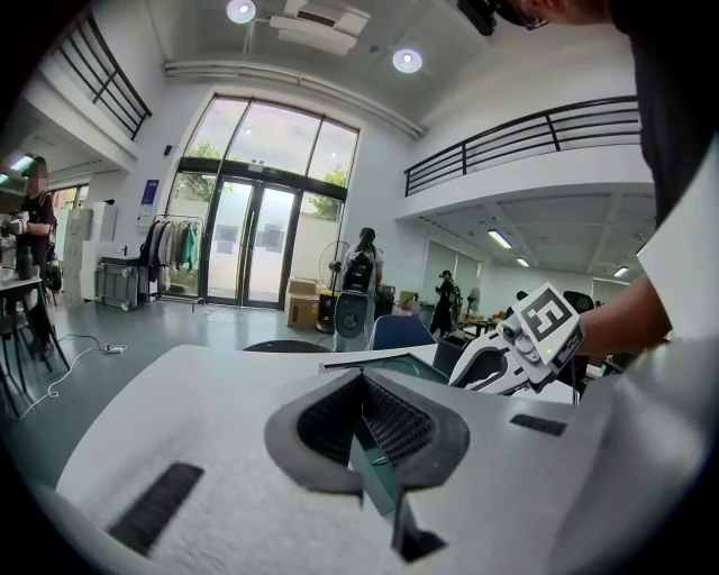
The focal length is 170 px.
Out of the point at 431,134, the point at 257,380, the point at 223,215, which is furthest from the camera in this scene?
the point at 431,134

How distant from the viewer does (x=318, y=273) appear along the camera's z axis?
357.0 cm

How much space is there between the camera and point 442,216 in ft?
12.118

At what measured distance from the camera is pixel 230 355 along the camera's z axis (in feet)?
1.246

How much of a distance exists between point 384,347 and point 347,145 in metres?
4.581

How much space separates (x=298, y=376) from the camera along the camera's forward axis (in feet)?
1.259

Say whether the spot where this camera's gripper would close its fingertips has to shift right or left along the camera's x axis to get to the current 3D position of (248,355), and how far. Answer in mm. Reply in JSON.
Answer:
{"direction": "left", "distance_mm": 322}

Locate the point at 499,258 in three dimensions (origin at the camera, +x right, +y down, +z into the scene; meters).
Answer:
(5.211, -1.045, 5.297)

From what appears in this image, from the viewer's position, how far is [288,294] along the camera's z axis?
9.194 ft

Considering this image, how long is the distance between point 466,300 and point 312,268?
5.312m

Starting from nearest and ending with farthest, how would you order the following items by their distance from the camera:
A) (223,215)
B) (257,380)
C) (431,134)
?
(257,380) → (223,215) → (431,134)

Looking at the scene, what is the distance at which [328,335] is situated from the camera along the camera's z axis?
2601 mm

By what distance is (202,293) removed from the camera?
2545 mm

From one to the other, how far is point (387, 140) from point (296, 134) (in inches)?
87.72

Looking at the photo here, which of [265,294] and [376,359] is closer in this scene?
[376,359]

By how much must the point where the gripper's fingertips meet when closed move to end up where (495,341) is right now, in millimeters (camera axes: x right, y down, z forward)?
(189, 27, 92)

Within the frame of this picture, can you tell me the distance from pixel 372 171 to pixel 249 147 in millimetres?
2710

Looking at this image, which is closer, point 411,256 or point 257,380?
point 257,380

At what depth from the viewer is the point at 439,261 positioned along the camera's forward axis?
4788 mm

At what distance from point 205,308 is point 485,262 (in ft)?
27.789

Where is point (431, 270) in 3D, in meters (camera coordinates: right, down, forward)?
(2.063, -0.478, 4.670)

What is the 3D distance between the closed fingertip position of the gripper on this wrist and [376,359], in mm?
308

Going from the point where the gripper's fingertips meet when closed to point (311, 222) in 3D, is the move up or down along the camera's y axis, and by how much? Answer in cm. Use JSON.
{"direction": "up", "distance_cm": 139.2}

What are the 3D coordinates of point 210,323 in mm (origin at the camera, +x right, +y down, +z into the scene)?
(-2188, 548, 1985)

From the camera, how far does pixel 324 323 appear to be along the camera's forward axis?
9.663 feet

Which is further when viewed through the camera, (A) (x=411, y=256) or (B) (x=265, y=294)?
(A) (x=411, y=256)

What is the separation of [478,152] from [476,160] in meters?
0.177
